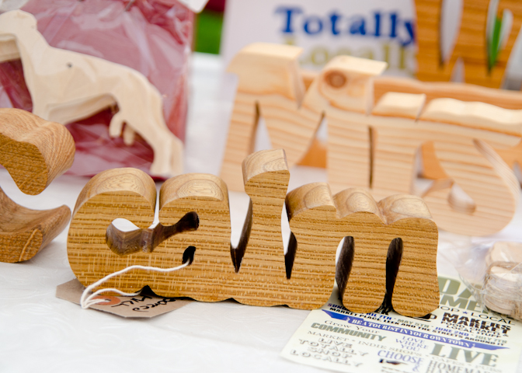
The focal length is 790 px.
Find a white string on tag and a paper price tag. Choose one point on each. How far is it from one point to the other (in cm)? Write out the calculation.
White string on tag: pixel (89, 288), depth ~ 41.9 cm
Paper price tag: pixel (123, 302), depth ~ 42.6 cm
Difference across the image ~ 1.9 cm
Depth difference = 42.6 - 41.9 = 0.7 cm
Distance = sqrt(difference across the image**2 + depth difference**2) = sqrt(1.9**2 + 0.7**2) = 2.0 cm
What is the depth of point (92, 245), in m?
0.426
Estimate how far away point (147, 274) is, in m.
0.433
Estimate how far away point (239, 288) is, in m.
0.440
